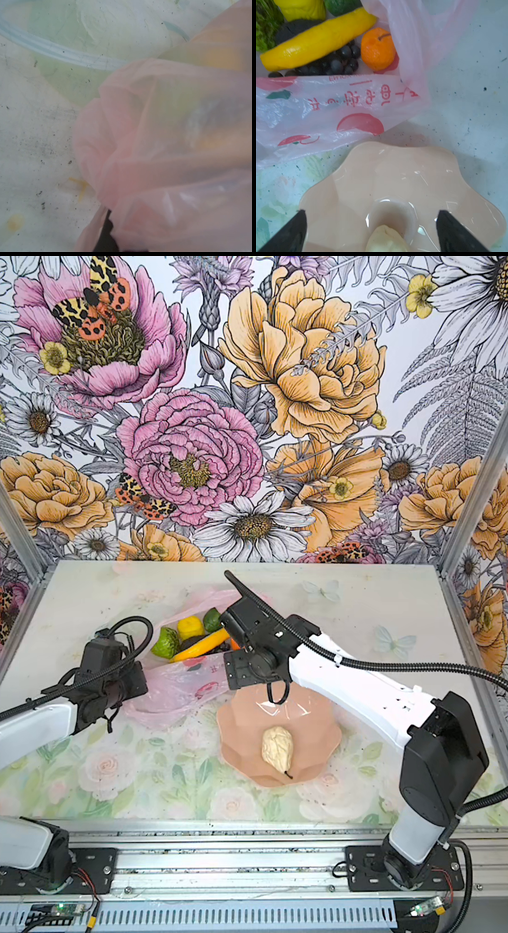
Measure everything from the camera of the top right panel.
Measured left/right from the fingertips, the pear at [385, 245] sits 0.018 m to the right.
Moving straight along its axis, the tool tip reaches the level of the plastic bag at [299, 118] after 0.116 m.
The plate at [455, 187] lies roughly 0.153 m from the fingertips.
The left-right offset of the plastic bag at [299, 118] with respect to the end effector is 0.087 m to the left.
